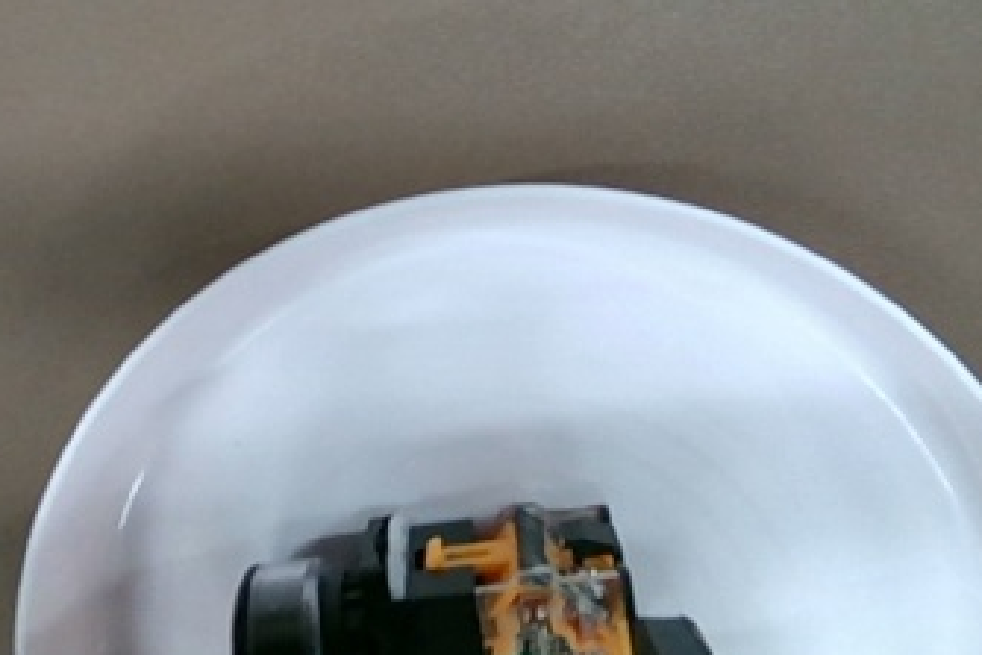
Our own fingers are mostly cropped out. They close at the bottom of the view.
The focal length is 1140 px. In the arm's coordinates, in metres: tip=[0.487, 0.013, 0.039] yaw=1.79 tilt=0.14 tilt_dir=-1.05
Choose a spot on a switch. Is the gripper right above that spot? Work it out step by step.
Switch: at (424, 653)
Going straight down, the gripper lands at: (346, 510)
Gap right in the picture ≈ 0.017 m
Gap up in the picture ≈ -0.013 m
Picture right, in the arm's axes = (cos(yaw), sin(yaw)) = (cos(1.79), sin(1.79)) = (-0.217, 0.976)
Picture up, in the arm's axes = (-sin(yaw), cos(yaw)) = (-0.976, -0.217)
Move = gap right · picture right + gap up · picture up = 0.017 · (-0.217, 0.976) + (-0.013) · (-0.976, -0.217) = (0.009, 0.019) m
Goal = tip + move = (0.487, 0.013) + (0.009, 0.019) = (0.496, 0.032) m
Length of the move = √(0.009² + 0.019²) = 0.021 m
Lined up (within 0.02 m)? 0.021 ≥ 0.02, so no
